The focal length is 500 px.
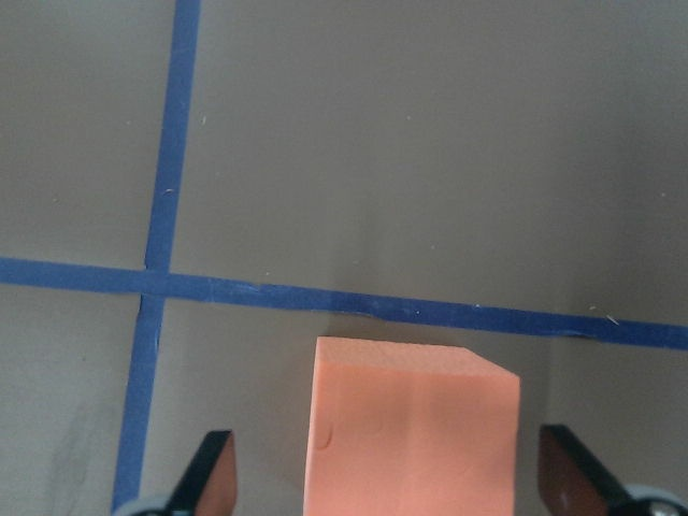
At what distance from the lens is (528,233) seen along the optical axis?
0.206m

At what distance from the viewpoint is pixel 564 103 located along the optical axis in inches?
8.23

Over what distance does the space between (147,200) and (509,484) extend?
16.3cm

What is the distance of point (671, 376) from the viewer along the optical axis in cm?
20.5

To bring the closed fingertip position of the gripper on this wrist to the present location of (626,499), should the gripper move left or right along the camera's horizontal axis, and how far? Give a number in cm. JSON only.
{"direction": "right", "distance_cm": 5.0}

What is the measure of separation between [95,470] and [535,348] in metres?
0.180

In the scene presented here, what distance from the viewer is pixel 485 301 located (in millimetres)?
203

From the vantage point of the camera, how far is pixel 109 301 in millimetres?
196

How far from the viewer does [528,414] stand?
20.2cm

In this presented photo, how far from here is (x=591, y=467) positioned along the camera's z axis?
0.119 metres

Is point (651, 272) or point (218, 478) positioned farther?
point (651, 272)

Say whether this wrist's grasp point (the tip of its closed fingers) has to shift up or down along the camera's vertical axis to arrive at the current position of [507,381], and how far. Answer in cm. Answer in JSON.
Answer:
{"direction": "up", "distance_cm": 2.3}

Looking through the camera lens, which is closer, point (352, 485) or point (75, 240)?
point (352, 485)

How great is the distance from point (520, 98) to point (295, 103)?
3.69 inches

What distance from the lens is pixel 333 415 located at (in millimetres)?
139

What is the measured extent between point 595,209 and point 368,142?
0.098 meters

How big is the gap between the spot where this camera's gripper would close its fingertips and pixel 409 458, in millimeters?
22

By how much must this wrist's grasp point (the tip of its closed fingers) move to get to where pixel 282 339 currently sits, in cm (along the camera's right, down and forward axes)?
(-3.7, -2.5, 3.9)

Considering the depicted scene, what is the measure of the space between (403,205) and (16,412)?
171 mm

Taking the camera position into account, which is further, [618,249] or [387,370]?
[618,249]

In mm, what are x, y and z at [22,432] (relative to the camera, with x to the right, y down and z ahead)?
(-125, 67, 192)

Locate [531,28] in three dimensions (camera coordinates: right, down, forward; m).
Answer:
(0.078, -0.097, 0.210)

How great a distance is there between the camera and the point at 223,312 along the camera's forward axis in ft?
0.650

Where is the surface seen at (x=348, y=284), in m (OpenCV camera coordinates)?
(0.001, 0.011, 0.201)

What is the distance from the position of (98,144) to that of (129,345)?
8.1cm
